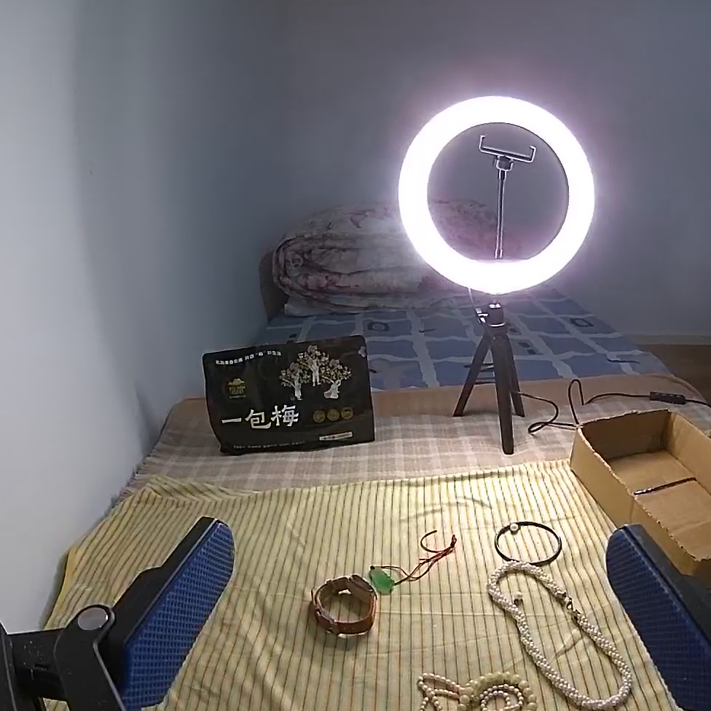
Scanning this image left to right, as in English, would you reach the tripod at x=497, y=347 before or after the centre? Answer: after
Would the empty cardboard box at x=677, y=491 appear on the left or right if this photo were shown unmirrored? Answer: right
